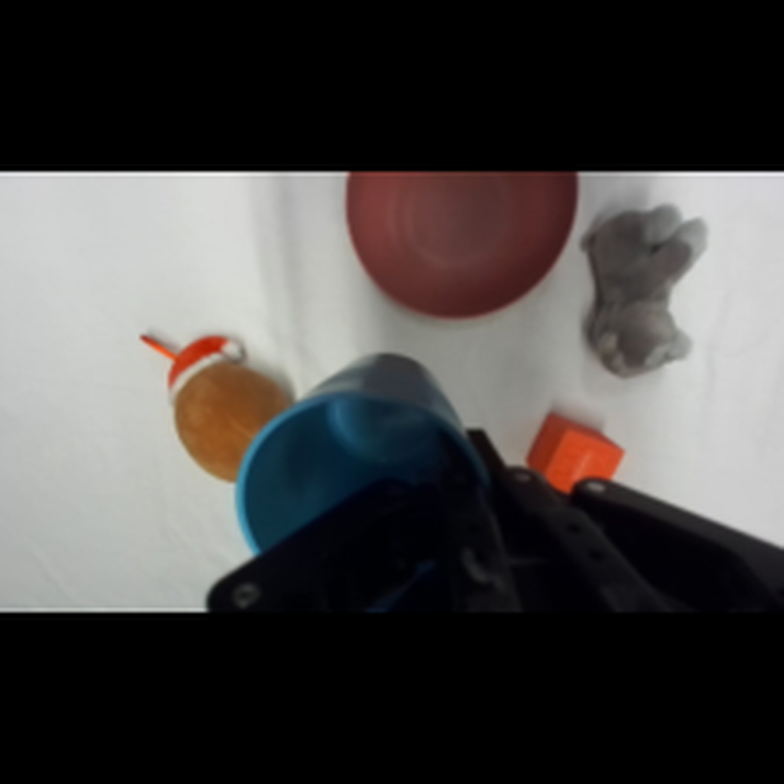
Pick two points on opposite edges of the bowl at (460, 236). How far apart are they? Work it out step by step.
Physical size ~ 17.0 cm
Edges: (355, 245), (561, 245)
Size in the image = 561 - 355 = 206 px
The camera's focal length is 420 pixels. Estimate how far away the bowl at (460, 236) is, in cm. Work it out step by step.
Depth = focal length * physical size / size in the image = 420 * 17.0 / 206 = 34.7 cm
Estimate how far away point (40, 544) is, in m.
0.486
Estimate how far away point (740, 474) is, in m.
0.417
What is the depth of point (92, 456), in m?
0.459
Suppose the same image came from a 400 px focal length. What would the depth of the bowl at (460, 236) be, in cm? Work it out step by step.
Depth = focal length * physical size / size in the image = 400 * 17.0 / 206 = 33.0 cm
